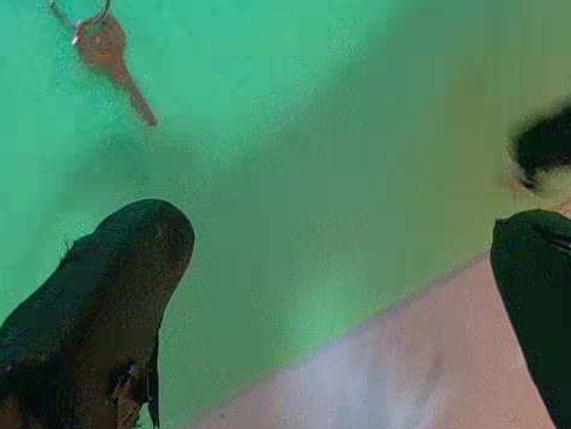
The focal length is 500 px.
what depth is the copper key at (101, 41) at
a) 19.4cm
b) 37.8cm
a
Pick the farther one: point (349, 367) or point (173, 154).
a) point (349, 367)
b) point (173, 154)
a
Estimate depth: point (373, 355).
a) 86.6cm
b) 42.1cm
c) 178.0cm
b
